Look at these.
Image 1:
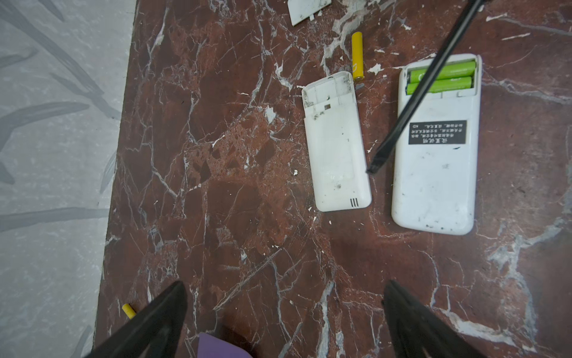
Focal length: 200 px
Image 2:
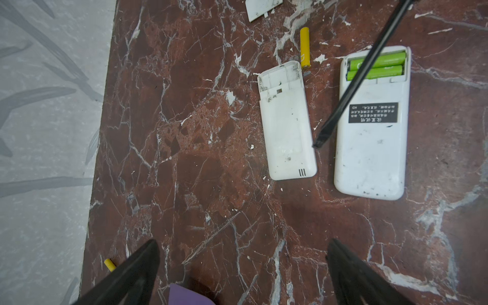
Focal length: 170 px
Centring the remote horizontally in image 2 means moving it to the left.
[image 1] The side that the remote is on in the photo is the right.
